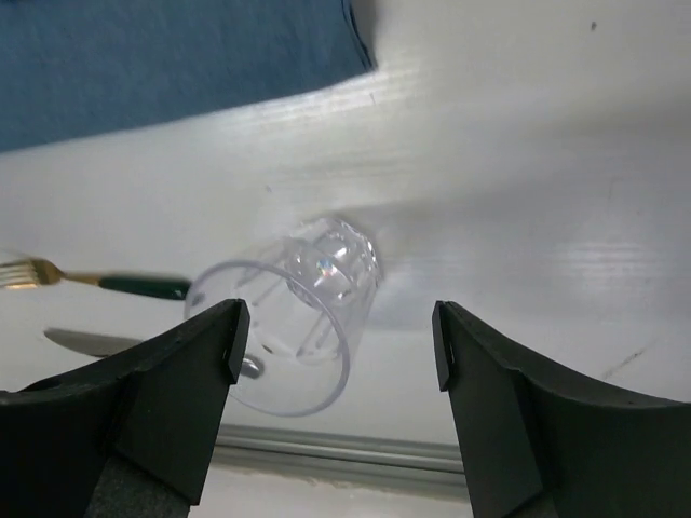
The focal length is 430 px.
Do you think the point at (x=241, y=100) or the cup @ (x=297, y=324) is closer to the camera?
The point at (x=241, y=100).
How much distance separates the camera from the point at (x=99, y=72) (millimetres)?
~253 mm.
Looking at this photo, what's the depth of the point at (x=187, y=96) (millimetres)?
~242 mm.
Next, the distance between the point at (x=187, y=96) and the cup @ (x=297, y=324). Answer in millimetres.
~158 mm.
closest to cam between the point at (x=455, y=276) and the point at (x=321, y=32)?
The point at (x=321, y=32).
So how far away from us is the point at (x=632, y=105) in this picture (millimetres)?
~186 mm.
